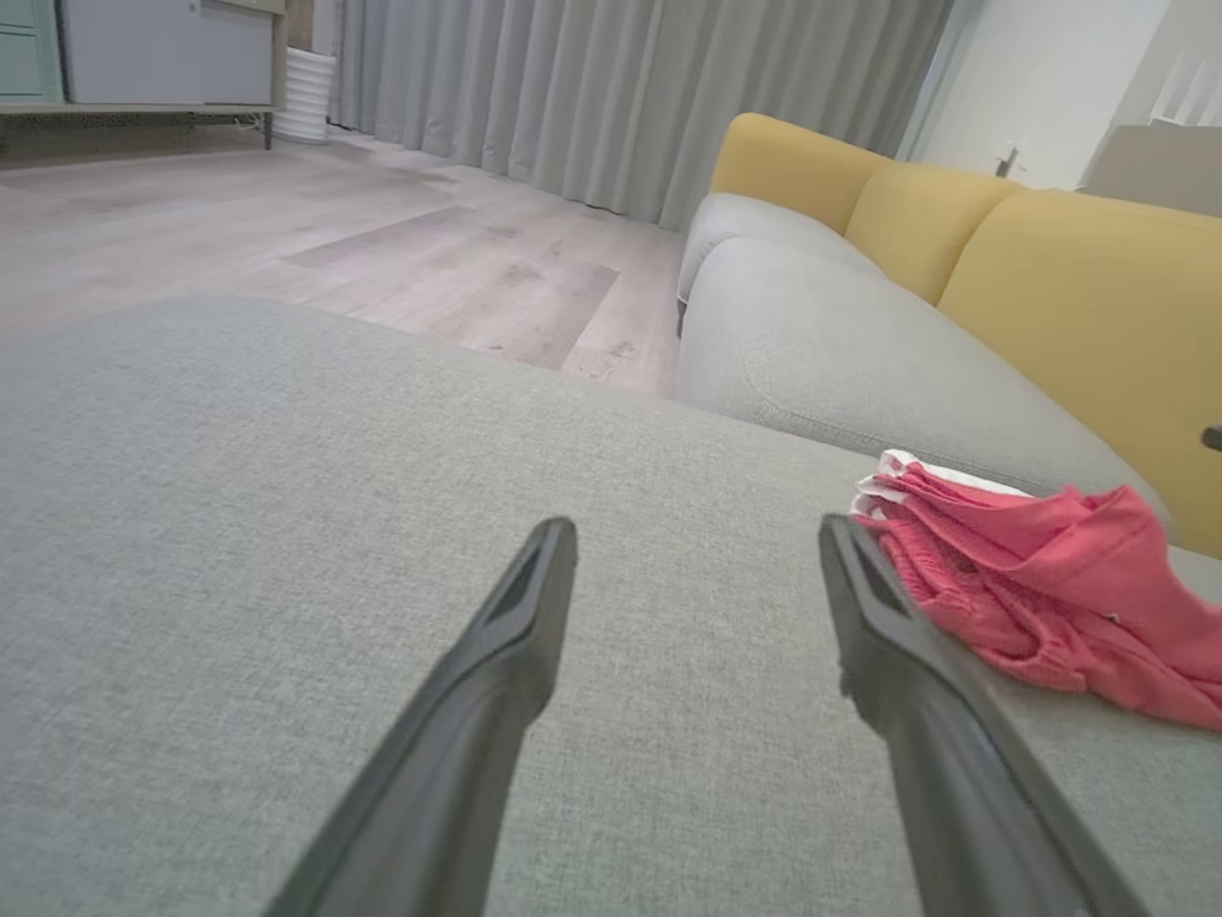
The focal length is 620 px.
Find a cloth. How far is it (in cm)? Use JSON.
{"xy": [1035, 575], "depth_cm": 25.4}
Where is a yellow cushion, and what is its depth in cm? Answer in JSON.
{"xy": [1183, 320], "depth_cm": 85.1}
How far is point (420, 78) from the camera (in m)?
3.264
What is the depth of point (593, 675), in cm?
21.3
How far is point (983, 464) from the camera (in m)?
0.659
